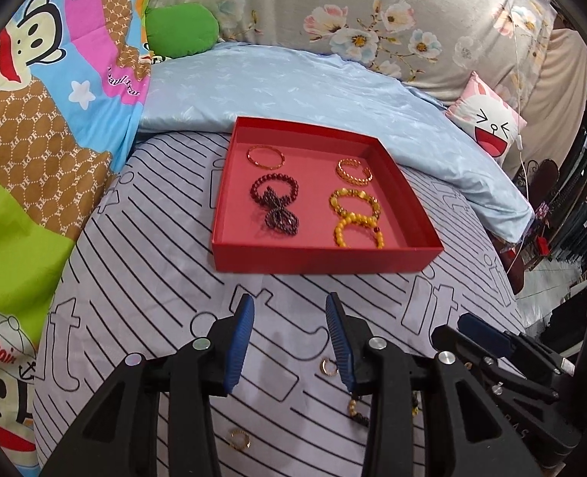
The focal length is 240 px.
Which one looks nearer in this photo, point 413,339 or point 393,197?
point 413,339

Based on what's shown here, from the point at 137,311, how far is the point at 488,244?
0.56 metres

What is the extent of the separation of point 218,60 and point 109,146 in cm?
54.0

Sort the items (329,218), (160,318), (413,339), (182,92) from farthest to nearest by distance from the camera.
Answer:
(182,92) > (329,218) > (413,339) > (160,318)

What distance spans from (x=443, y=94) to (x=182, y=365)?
1376 millimetres

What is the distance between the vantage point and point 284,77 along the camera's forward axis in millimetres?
540

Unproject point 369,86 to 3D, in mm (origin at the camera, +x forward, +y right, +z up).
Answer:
(711, 285, 558)

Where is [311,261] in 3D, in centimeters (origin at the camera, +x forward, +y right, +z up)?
(21.1, 1.6, -2.0)

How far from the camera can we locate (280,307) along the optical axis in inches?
8.21

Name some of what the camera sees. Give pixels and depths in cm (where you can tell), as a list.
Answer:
- tray (319,259): 20.9 cm
- dark bracelet (357,412)
- small gold hoop (328,366)

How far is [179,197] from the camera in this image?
0.862ft

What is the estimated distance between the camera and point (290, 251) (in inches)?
7.69

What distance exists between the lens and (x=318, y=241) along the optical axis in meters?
0.27

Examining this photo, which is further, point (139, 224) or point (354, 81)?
point (354, 81)

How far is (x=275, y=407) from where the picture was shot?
15.4cm

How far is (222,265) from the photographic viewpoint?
20.6cm

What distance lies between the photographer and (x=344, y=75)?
0.73 meters

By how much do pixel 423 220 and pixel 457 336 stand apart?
17.9 cm
